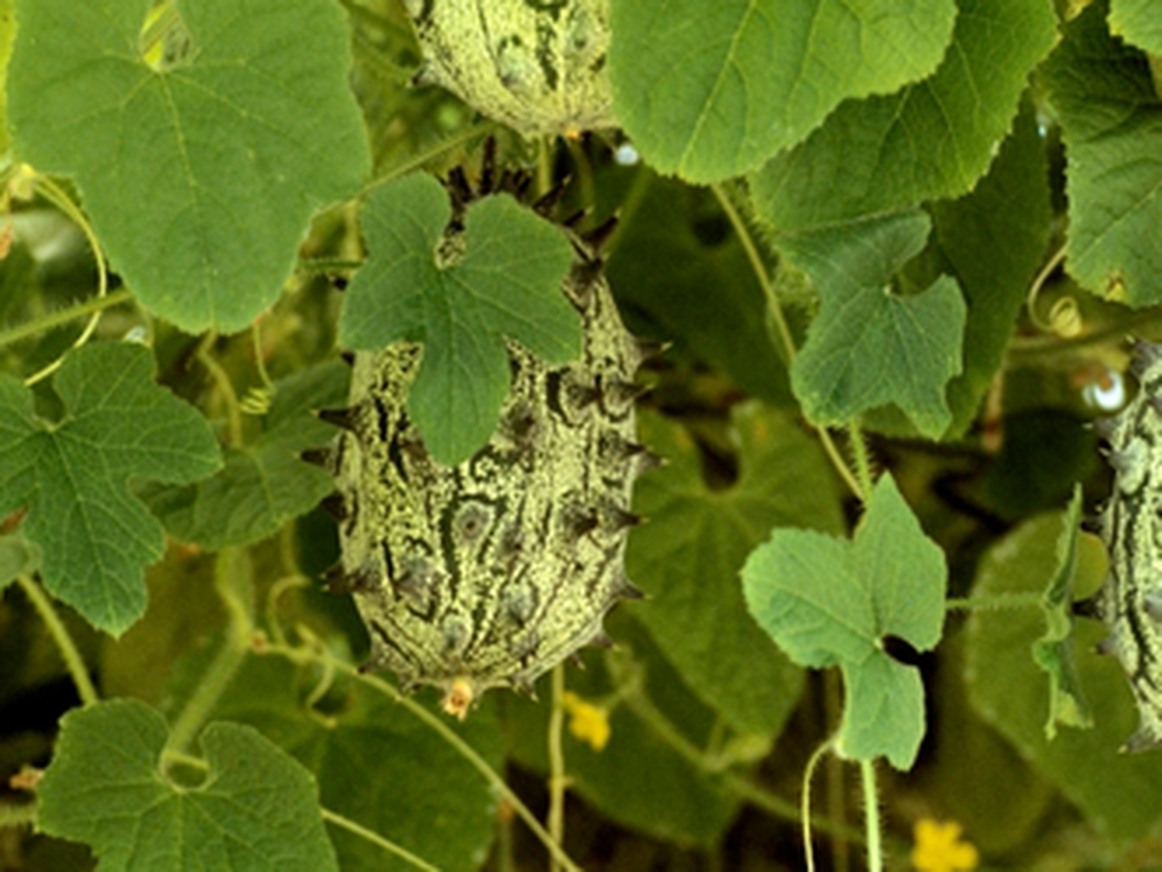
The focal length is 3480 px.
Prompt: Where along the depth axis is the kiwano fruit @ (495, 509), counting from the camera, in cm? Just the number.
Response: 81

